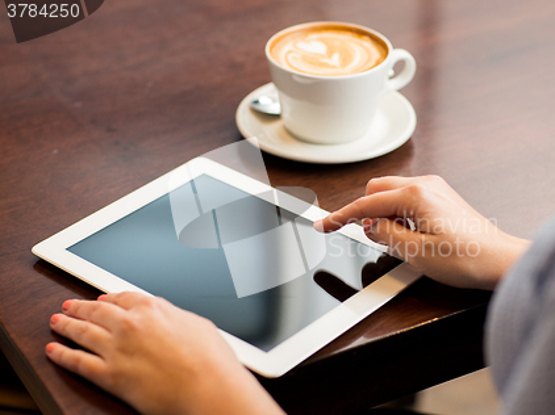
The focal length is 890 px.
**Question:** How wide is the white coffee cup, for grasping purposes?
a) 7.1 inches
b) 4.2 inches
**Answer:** b) 4.2 inches

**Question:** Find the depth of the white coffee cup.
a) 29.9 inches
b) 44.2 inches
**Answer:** a) 29.9 inches

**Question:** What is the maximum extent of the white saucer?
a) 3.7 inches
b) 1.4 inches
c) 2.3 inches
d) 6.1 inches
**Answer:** d) 6.1 inches

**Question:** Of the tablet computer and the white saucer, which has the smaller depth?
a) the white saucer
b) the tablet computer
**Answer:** b) the tablet computer

